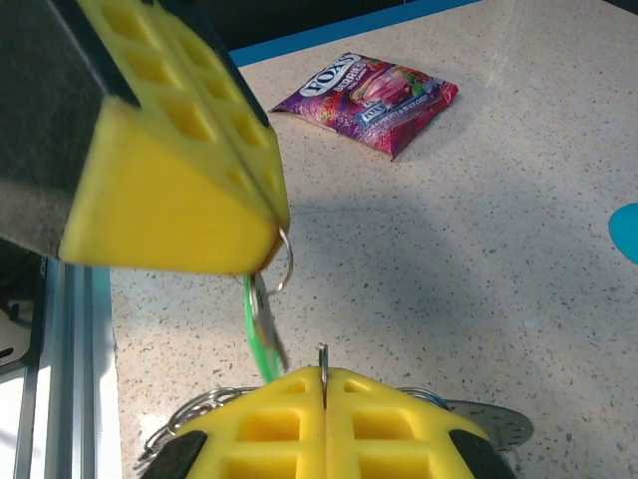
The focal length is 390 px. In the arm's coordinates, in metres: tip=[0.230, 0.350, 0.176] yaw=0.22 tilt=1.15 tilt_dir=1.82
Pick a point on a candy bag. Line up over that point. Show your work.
Candy bag: pixel (369, 95)
Going straight down, the gripper lands: below the picture
Offset right in the picture: about 0.041 m
Offset up in the picture: about 0.342 m
Picture right, in the arm's axes = (cos(yaw), sin(yaw)) = (cos(0.22), sin(0.22)) = (0.976, 0.218)
Picture up, in the arm's axes = (-sin(yaw), cos(yaw)) = (-0.218, 0.976)
Move = offset right * picture right + offset up * picture up = 0.041 * (0.976, 0.218) + 0.342 * (-0.218, 0.976) = (-0.035, 0.343) m
Target = tip + move = (0.230, 0.350) + (-0.035, 0.343) = (0.195, 0.693) m
Length of the move = sqrt((-0.035)^2 + 0.343^2) = 0.345 m
Lined up to begin with (within 0.02 m)? 0.345 >= 0.02, so no
